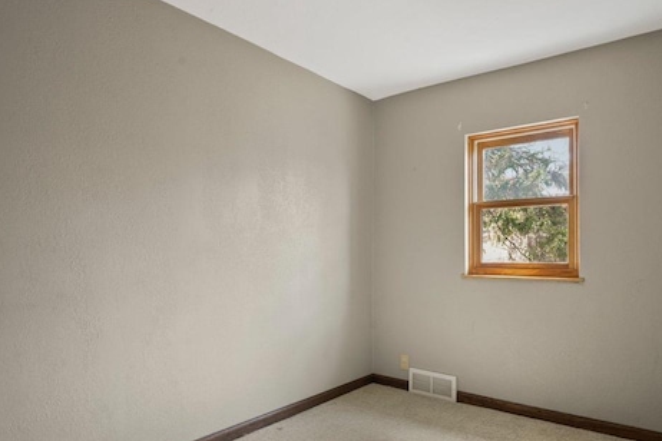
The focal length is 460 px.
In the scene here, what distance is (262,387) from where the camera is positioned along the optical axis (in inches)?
125

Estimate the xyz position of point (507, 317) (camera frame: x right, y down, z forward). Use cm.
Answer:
(135, 74, 340)

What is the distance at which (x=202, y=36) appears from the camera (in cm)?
292

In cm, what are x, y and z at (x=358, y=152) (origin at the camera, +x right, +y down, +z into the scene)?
(26, -60, 417)

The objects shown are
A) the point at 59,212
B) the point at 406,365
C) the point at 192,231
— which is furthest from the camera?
the point at 406,365

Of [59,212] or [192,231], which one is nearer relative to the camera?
[59,212]

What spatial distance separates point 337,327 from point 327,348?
0.21 m

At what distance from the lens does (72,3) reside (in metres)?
2.36

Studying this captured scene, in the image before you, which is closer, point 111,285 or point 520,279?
point 111,285

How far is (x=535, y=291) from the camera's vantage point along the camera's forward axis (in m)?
3.29

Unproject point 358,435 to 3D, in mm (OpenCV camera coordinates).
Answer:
(187, 1434, 2951)

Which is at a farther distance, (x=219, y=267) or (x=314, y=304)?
(x=314, y=304)

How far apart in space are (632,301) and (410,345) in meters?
1.74

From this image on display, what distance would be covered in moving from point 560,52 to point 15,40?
324 centimetres

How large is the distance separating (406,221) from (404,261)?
0.35m

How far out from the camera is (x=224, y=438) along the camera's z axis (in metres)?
2.84

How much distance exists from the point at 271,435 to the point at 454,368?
1584 mm

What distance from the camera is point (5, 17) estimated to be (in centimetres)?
214

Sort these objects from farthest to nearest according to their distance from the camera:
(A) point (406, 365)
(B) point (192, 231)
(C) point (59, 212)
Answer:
1. (A) point (406, 365)
2. (B) point (192, 231)
3. (C) point (59, 212)

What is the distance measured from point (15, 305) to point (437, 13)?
2.70 metres

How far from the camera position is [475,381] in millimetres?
3531

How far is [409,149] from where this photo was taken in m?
4.06

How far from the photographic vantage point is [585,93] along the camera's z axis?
10.4 ft
